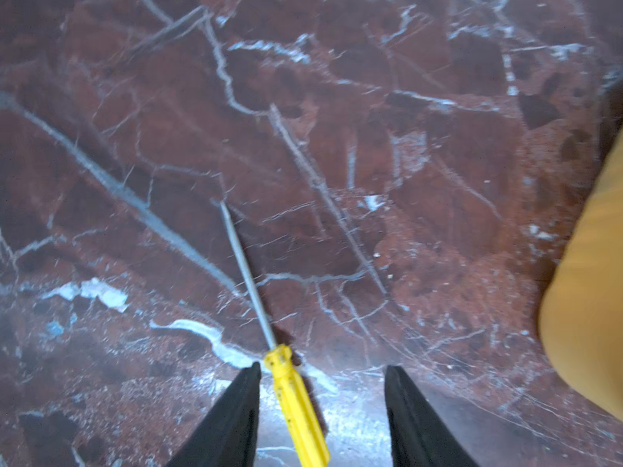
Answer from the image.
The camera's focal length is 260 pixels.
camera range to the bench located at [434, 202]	6.7 inches
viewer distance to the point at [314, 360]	6.6 inches
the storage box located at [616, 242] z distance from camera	5.0 inches
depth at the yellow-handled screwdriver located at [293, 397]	6.0 inches
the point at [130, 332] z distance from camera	6.8 inches
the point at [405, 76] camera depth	6.9 inches
